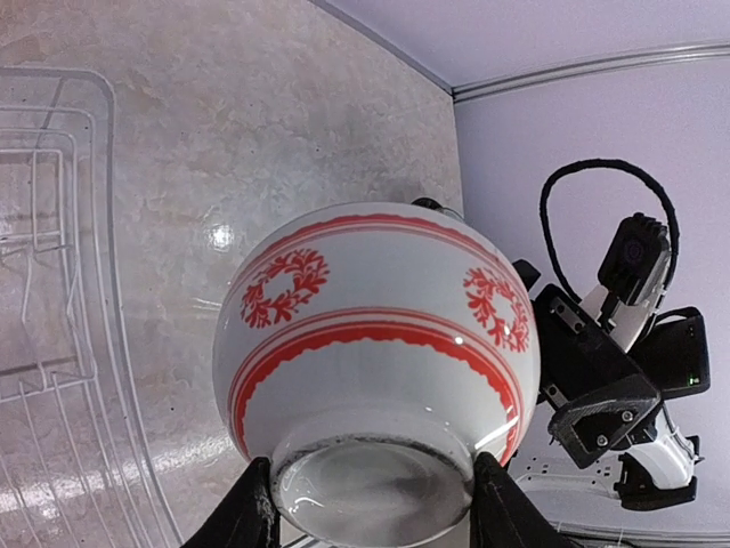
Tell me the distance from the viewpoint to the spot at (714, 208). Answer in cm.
That's 56 cm.
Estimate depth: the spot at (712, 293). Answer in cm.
Close to 56 cm.
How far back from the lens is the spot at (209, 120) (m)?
I'd estimate 0.36 m.
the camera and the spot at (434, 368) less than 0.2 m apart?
Yes.
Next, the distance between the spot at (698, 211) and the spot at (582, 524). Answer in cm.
Around 72 cm, point to point.
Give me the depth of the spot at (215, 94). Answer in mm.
Roughly 361 mm.
